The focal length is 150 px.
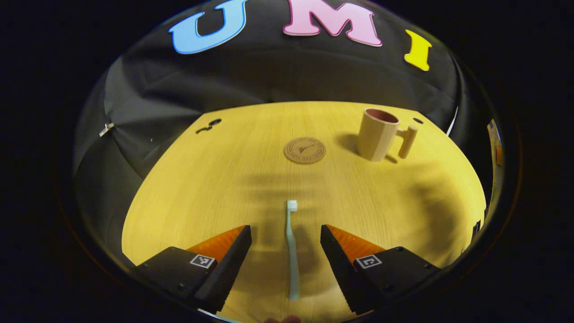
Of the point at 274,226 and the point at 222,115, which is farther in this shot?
the point at 222,115

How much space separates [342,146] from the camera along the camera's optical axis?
0.312 meters

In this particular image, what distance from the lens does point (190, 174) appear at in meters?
0.273

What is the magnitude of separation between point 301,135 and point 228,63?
40.6 centimetres

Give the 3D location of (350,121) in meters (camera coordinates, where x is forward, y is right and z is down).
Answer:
(0.406, 0.200, -0.156)

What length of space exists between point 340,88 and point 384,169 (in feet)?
1.347

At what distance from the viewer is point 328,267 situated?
131mm

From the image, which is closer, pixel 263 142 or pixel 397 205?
pixel 397 205

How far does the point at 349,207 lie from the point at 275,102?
0.525 metres

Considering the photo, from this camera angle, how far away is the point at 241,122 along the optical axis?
446 millimetres

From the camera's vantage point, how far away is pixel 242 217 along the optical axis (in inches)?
7.79

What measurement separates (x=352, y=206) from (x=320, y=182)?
72 mm

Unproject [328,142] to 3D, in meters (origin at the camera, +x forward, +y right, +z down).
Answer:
(0.325, 0.097, -0.058)

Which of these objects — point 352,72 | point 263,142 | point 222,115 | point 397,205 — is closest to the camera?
point 397,205

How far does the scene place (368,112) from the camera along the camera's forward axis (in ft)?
0.785

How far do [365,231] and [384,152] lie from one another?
0.179 metres

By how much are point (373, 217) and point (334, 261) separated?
126 mm

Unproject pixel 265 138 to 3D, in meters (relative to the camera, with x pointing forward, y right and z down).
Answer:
(0.357, -0.054, -0.076)

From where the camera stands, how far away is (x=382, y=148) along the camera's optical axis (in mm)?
232

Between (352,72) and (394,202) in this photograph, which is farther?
(352,72)

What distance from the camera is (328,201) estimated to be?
21.0 centimetres

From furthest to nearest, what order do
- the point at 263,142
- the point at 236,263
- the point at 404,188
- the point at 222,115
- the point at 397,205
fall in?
the point at 222,115 > the point at 263,142 > the point at 404,188 > the point at 397,205 > the point at 236,263

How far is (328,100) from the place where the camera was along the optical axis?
20.70 inches
